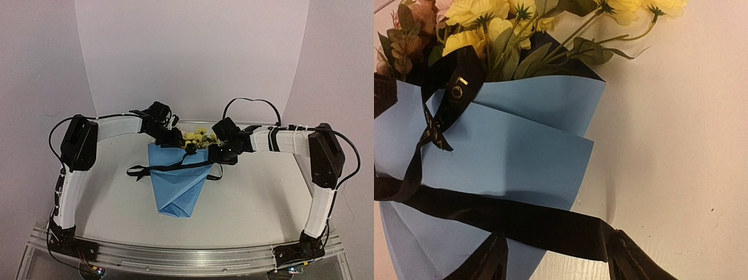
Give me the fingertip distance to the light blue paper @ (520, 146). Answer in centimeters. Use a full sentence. The separation between the fingertips and the light blue paper @ (520, 146) measures 6.1 cm.
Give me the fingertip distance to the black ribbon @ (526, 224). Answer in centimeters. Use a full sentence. The separation between the fingertips and the black ribbon @ (526, 224) measures 2.8 cm.
